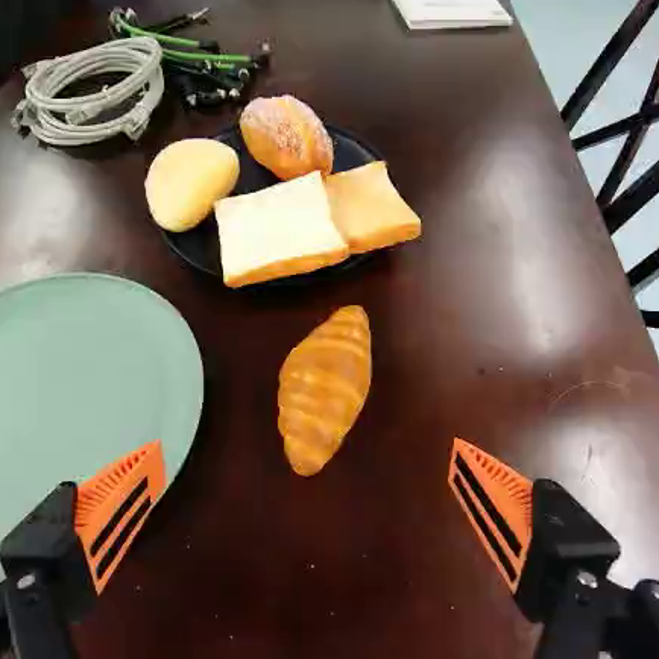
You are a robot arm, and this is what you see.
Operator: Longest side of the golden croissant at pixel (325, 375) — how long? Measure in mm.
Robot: 121mm
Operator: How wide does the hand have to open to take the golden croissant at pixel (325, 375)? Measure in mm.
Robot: 63mm
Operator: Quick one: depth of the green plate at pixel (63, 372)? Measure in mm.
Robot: 304mm
